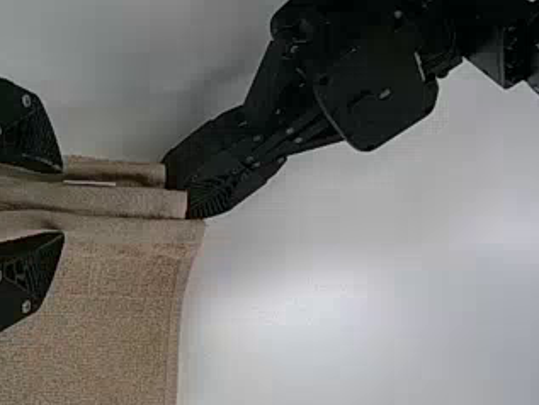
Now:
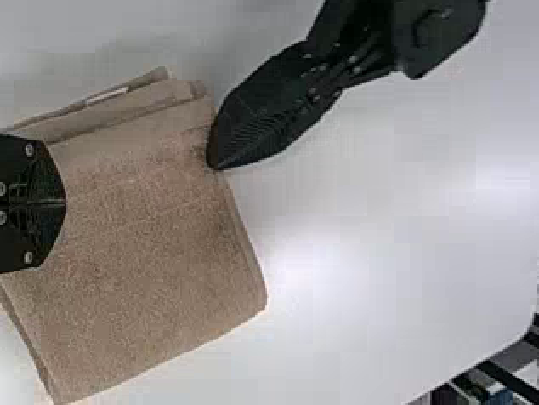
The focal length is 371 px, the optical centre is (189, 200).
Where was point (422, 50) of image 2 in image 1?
[367, 126]
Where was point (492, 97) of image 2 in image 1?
[490, 158]
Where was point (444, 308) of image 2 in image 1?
[436, 388]
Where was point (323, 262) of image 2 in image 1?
[285, 334]
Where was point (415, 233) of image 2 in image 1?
[398, 305]
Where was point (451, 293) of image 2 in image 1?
[444, 372]
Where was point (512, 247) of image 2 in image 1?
[520, 323]
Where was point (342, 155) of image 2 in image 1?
[307, 218]
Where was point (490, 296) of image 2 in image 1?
[494, 377]
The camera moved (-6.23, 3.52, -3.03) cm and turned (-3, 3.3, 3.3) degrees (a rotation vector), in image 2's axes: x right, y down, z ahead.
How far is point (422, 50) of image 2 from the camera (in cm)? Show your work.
Match in image 1: (367, 126)
Lens distortion: small
Without the rotation = (367, 126) rotated by (3, -3.3, -3.3) degrees = (338, 98)
Disparity in x = 338 − 422 = -84 px
Pixels from centre = 338 − 189 = 149 px
Depth = (focal length × move right − pixels from centre × move ahead) ÷ disparity = (371 × (-6.23) − 149 × (-3.03)) ÷ (-84) = (-2311.33 − (-451.47)) ÷ (-84) = -1859.86 ÷ (-84) = 22.1 cm
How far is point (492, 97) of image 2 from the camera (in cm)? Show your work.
Match in image 1: (490, 158)
Lens distortion: small
Without the rotation = (490, 158) rotated by (3, -3.3, -3.3) degrees = (455, 124)
Disparity in x = 455 − 492 = -37 px
Pixels from centre = 455 − 189 = 266 px
Depth = (focal length × move right − pixels from centre × move ahead) ÷ disparity = (371 × (-6.23) − 266 × (-3.03)) ÷ (-37) = (-2311.33 − (-805.98)) ÷ (-37) = -1505.35 ÷ (-37) = 40.7 cm
